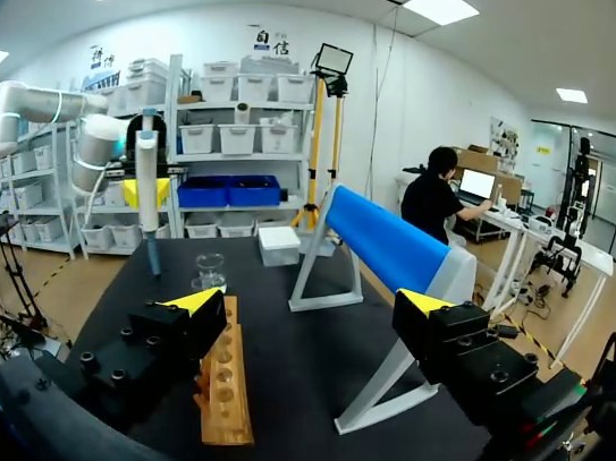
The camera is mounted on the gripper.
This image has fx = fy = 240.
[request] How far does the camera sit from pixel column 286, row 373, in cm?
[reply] 33.9
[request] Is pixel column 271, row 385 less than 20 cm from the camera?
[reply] nope
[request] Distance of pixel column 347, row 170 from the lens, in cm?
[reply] 257.0
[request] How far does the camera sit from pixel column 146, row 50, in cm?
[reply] 151.5
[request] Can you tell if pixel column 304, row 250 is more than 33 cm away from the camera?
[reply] yep
